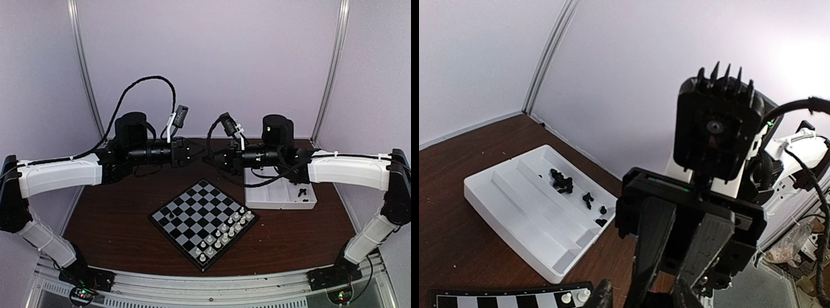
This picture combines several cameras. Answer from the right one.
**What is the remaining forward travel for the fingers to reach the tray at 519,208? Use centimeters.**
Measured along the approach axis, the fingertips are short of the tray at 519,208 by 30 cm.

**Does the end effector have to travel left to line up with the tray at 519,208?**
yes

